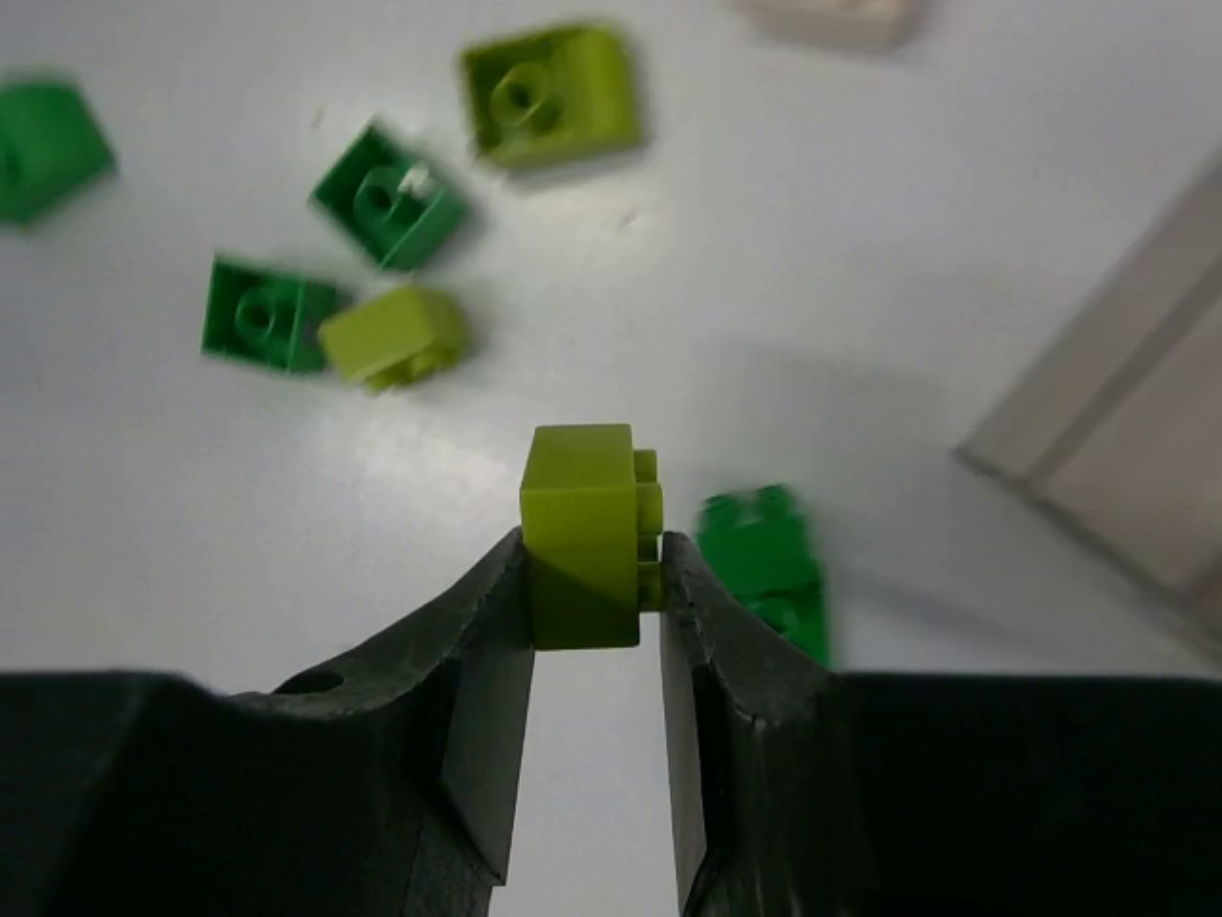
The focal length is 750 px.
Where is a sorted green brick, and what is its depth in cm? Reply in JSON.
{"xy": [52, 144], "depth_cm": 23.8}
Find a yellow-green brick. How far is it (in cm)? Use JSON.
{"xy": [592, 495], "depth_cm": 12.9}
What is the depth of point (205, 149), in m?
0.24
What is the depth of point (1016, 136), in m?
0.21
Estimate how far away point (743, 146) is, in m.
0.22
